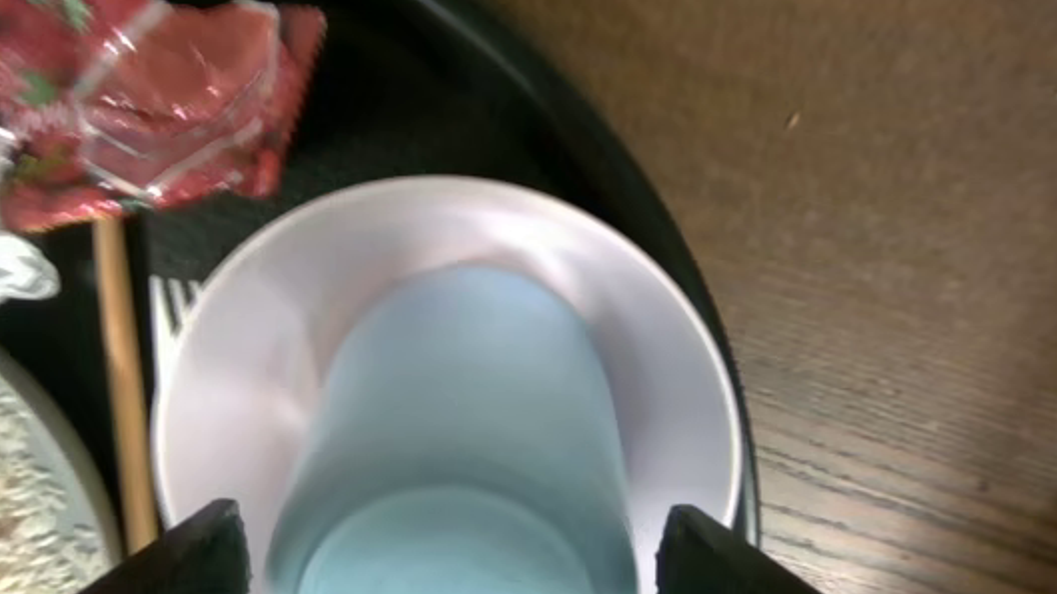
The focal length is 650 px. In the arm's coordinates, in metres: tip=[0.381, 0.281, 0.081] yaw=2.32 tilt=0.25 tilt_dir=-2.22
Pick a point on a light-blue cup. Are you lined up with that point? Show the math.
Light-blue cup: at (450, 543)
Going straight down, the gripper lands at: (450, 536)
Offset right in the picture ~ 0.001 m
Offset up in the picture ~ 0.002 m
Picture right, in the arm's axes = (cos(yaw), sin(yaw)) = (cos(2.32), sin(2.32)) = (-0.681, 0.732)
Picture up, in the arm's axes = (-sin(yaw), cos(yaw)) = (-0.732, -0.681)
Move = offset right * picture right + offset up * picture up = 0.001 * (-0.681, 0.732) + 0.002 * (-0.732, -0.681) = (-0.002, -0.001) m
Target = tip + move = (0.381, 0.281) + (-0.002, -0.001) = (0.379, 0.280) m
Length of the move = sqrt((-0.002)**2 + (-0.001)**2) = 0.002 m
Lined up (within 0.02 m)? 0.002 < 0.02, so yes
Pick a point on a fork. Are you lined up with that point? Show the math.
Fork: at (174, 293)
Going straight down, the gripper lands at: (450, 536)
Offset right in the picture ~ -0.079 m
Offset up in the picture ~ 0.020 m
Picture right, in the arm's axes = (cos(yaw), sin(yaw)) = (cos(2.32), sin(2.32)) = (-0.681, 0.732)
Picture up, in the arm's axes = (-sin(yaw), cos(yaw)) = (-0.732, -0.681)
Move = offset right * picture right + offset up * picture up = -0.079 * (-0.681, 0.732) + 0.020 * (-0.732, -0.681) = (0.039, -0.071) m
Target = tip + move = (0.381, 0.281) + (0.039, -0.071) = (0.420, 0.210) m
Length of the move = sqrt(0.039**2 + (-0.071)**2) = 0.081 m
Lined up (within 0.02 m)? 0.081 >= 0.02, so no
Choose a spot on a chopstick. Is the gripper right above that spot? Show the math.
Chopstick: at (108, 229)
Going straight down, the gripper lands at: (450, 536)
Offset right in the picture ~ -0.094 m
Offset up in the picture ~ 0.038 m
Picture right, in the arm's axes = (cos(yaw), sin(yaw)) = (cos(2.32), sin(2.32)) = (-0.681, 0.732)
Picture up, in the arm's axes = (-sin(yaw), cos(yaw)) = (-0.732, -0.681)
Move = offset right * picture right + offset up * picture up = -0.094 * (-0.681, 0.732) + 0.038 * (-0.732, -0.681) = (0.036, -0.095) m
Target = tip + move = (0.381, 0.281) + (0.036, -0.095) = (0.417, 0.186) m
Length of the move = sqrt(0.036**2 + (-0.095)**2) = 0.102 m
Lined up (within 0.02 m)? 0.102 >= 0.02, so no
